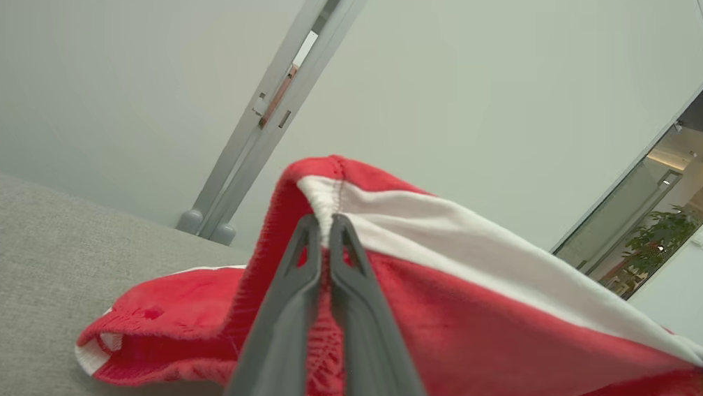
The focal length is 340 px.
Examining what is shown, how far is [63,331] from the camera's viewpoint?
18.1 cm

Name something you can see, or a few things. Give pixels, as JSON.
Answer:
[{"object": "garment", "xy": [460, 316]}]

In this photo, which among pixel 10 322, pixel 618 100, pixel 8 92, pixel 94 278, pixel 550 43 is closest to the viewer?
pixel 10 322

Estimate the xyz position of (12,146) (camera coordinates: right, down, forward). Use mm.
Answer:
(-542, -85, 477)

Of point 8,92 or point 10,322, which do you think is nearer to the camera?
point 10,322

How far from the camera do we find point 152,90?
0.520m

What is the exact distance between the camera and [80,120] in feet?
1.637

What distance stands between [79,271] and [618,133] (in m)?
1.204

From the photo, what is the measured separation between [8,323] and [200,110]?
0.460 metres

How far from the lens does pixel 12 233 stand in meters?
0.214

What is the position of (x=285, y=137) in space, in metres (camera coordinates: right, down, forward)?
(-0.124, -0.116, 0.636)

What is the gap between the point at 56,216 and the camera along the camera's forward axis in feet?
0.842

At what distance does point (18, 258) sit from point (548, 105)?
96.0cm

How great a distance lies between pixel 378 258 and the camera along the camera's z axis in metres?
0.117

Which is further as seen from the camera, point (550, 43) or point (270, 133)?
point (550, 43)

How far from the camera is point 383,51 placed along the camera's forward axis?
24.59 inches

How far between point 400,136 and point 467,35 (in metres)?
0.221

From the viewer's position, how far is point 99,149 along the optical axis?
0.530 m
